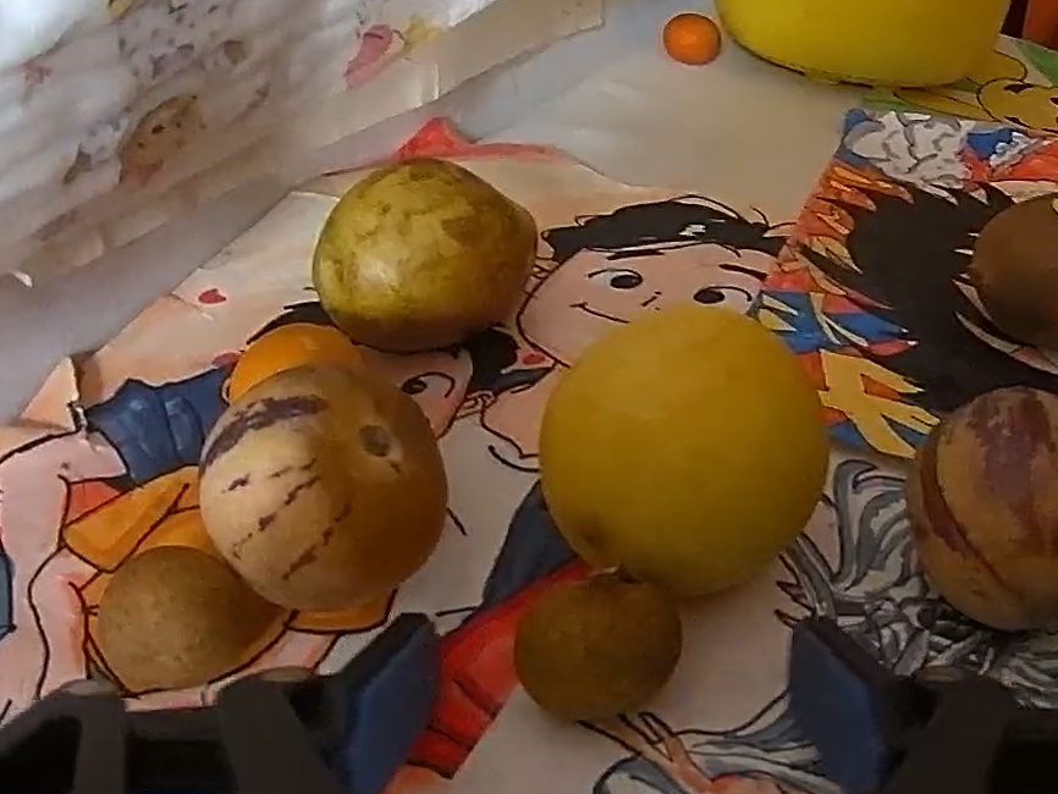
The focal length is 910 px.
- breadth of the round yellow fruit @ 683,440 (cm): 5.5
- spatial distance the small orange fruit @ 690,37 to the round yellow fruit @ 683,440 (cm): 39.9
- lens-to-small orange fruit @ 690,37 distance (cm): 49.1
